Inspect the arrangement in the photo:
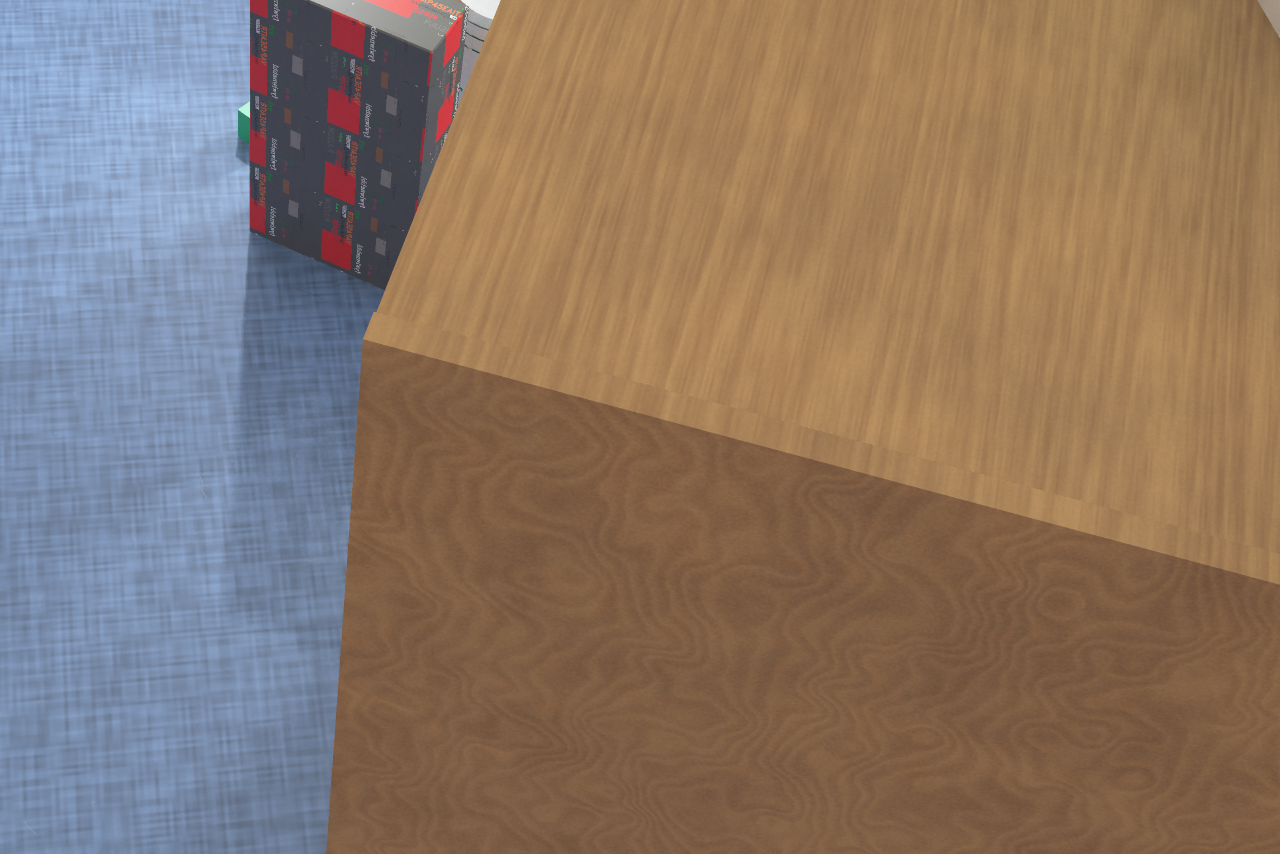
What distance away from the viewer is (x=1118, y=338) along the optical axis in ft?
1.693

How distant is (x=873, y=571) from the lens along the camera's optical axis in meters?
0.506

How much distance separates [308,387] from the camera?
1.092 meters

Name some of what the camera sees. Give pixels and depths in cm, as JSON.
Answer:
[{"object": "box", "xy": [349, 122], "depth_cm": 105.1}]

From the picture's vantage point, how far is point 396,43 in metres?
0.998

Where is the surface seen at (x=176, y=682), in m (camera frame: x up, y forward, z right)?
(-0.119, 0.978, -0.216)

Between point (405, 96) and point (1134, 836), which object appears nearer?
point (1134, 836)

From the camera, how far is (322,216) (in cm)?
111.4

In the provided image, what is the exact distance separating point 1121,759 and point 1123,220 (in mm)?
140

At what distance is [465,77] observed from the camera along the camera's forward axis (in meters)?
1.154

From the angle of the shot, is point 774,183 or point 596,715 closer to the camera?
point 774,183

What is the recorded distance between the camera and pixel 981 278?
521mm

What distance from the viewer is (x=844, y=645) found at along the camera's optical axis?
21.01 inches

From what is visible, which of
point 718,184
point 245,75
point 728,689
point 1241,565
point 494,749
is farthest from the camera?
point 245,75

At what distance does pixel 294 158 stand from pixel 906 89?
23.17 inches

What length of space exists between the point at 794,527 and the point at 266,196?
681 millimetres

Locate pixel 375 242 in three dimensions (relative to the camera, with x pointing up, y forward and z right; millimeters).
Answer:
(98, 1112, -140)

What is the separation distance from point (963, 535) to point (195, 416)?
0.657 metres
